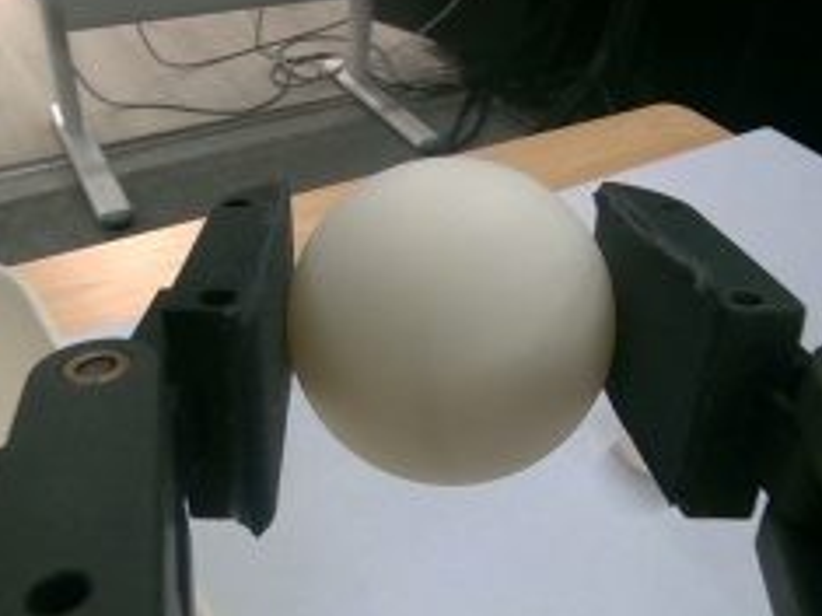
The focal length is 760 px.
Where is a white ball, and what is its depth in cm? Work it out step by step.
Position in the image: (449, 313)
Opposite edges: (292, 320), (613, 320)
Apparent span = 613 - 292 = 321 px
Physical span ≈ 4.4 cm
Depth = focal length * physical span / apparent span = 760 * 4.4 / 321 = 10.4 cm
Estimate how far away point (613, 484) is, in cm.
35.7
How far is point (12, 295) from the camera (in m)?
0.207
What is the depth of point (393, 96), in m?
2.214
